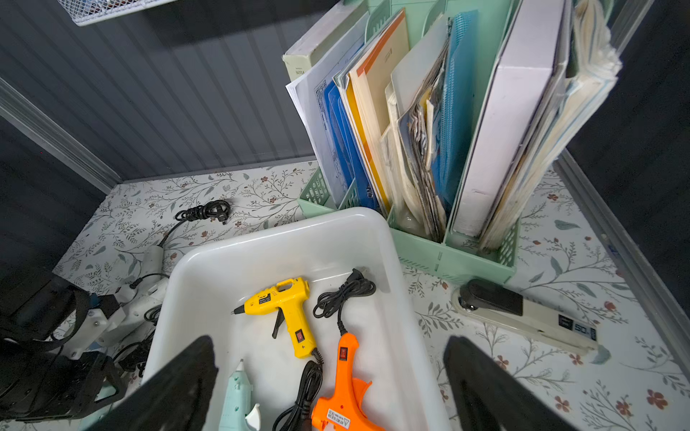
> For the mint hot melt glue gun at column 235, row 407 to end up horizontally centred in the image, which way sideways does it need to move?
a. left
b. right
b
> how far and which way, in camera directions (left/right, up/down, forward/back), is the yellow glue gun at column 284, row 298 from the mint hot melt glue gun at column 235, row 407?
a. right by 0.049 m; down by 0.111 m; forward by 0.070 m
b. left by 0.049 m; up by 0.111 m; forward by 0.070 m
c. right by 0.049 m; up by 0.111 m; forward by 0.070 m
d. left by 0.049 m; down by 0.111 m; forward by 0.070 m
c
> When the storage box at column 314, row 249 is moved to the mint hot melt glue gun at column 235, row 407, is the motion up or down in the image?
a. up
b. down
b
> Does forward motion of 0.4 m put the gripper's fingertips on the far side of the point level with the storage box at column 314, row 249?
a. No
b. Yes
b
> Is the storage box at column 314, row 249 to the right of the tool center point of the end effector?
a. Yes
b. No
b
